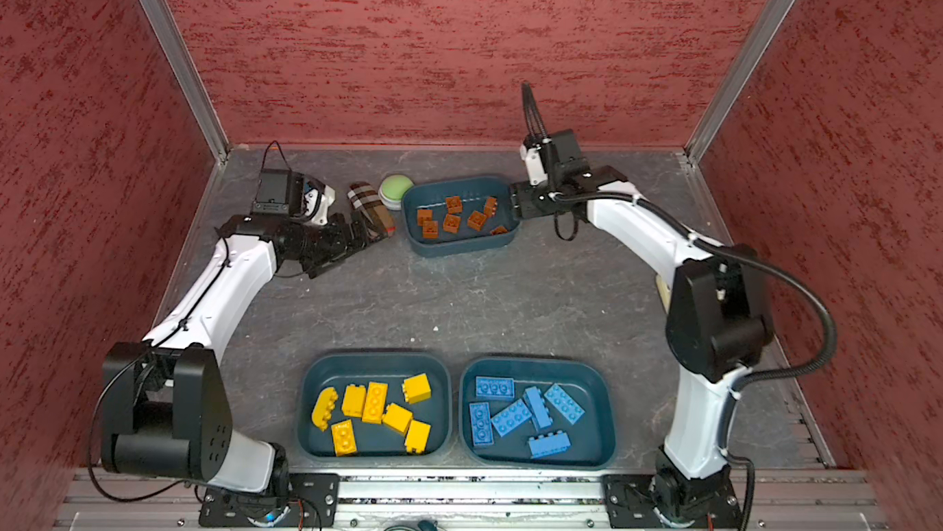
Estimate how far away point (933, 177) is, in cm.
68.0
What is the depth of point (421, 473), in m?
0.78
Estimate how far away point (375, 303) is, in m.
0.97
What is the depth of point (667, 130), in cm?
125.0
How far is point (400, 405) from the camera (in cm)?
82.1
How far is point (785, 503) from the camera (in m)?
0.77
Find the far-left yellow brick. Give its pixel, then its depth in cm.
(322, 409), 81.5 cm
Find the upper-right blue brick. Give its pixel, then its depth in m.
(539, 411), 0.816 m
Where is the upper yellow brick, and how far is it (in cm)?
(345, 443), 79.4 cm
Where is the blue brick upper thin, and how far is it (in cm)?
(497, 386), 84.9 cm
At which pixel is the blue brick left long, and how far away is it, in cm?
(480, 413), 84.4 cm
